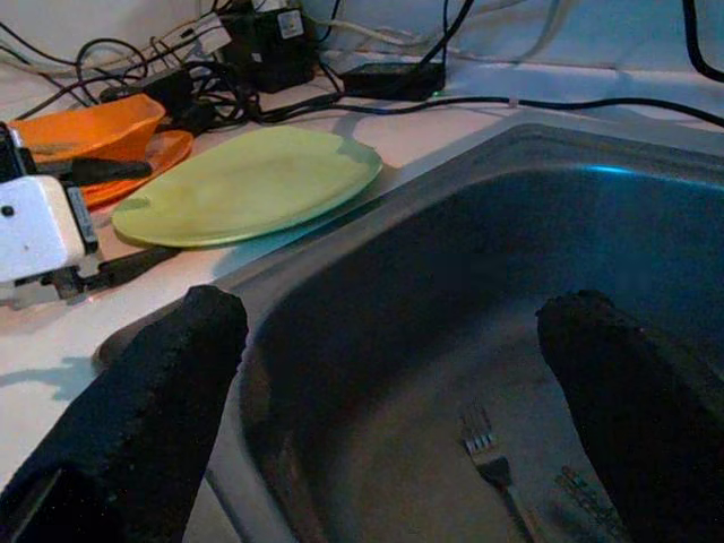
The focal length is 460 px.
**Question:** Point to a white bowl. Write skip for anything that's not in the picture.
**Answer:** skip

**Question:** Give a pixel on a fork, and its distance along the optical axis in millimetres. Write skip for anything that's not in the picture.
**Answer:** (485, 448), 373 mm

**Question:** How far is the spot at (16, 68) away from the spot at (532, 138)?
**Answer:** 755 mm.

